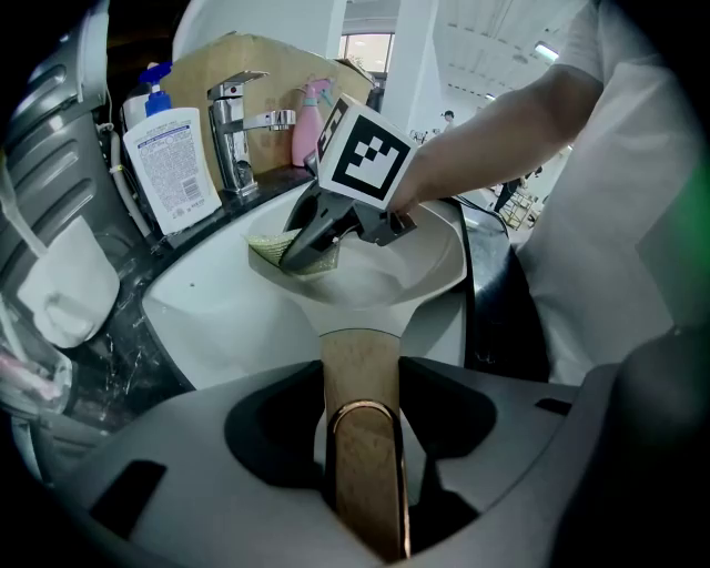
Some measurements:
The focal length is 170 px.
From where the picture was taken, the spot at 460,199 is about 32 centimetres away.
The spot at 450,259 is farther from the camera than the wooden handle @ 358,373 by 12 centimetres.
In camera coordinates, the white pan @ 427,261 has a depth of 25 centimetres.
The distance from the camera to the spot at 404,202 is 17 centimetres.
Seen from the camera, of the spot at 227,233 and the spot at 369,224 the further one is the spot at 227,233.
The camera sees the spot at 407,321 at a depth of 12 centimetres.
